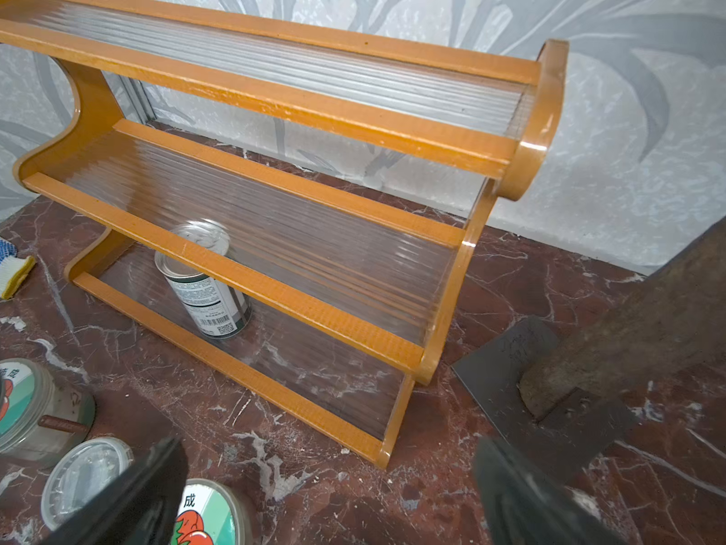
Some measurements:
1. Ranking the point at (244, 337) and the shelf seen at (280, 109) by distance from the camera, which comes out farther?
The point at (244, 337)
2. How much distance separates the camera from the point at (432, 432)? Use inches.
13.9 inches
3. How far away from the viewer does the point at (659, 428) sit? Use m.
0.377 metres
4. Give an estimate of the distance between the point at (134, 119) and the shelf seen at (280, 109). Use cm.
80.1 centimetres
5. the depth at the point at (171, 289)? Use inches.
16.7 inches
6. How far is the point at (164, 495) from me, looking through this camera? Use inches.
3.0 inches
